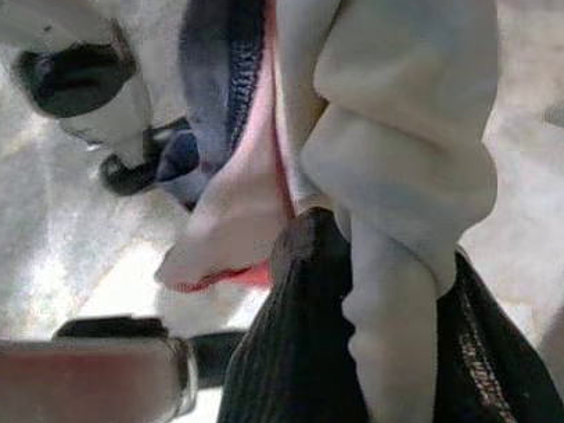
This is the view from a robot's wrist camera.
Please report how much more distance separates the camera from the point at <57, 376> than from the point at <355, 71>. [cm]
24.0 centimetres
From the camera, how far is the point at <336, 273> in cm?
6.8 centimetres
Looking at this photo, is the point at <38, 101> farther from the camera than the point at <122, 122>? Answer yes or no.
No
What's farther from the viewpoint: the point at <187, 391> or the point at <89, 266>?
The point at <89, 266>
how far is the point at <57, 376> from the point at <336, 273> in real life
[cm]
28.1 centimetres
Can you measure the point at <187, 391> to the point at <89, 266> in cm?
29.5 centimetres
